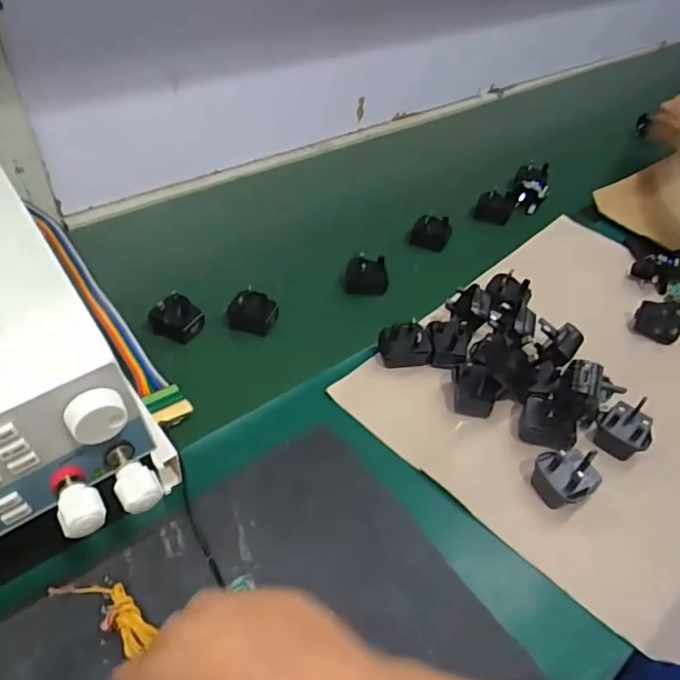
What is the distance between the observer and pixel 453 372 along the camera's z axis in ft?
1.805

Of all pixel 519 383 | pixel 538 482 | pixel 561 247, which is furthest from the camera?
pixel 561 247

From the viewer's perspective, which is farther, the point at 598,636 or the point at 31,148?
the point at 31,148

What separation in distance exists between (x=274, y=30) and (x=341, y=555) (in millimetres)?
740

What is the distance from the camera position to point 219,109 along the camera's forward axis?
2.652 ft

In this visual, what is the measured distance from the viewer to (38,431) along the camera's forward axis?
0.914ft

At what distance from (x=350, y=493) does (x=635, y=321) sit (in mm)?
419

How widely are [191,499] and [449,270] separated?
1.443ft

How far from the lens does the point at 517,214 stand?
2.703 feet

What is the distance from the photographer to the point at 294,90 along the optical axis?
863mm

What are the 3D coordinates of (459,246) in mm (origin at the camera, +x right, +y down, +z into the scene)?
(168, -132, 761)

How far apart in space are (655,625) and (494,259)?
0.447 m

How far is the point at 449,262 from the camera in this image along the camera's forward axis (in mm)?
728

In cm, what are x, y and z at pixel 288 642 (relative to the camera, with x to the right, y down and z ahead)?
(-2.2, 13.0, 23.2)

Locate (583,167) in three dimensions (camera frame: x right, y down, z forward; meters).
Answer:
(0.367, -0.260, 0.816)

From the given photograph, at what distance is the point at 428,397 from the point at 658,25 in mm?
1263

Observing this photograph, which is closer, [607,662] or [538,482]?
[607,662]

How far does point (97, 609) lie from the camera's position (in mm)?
381

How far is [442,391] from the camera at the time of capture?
1.818 feet

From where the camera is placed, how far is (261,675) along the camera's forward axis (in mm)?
223

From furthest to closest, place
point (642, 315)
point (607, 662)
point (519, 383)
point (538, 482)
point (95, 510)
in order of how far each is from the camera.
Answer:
point (642, 315)
point (519, 383)
point (538, 482)
point (607, 662)
point (95, 510)

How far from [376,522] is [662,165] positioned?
2.582 feet

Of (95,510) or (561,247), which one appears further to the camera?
(561,247)
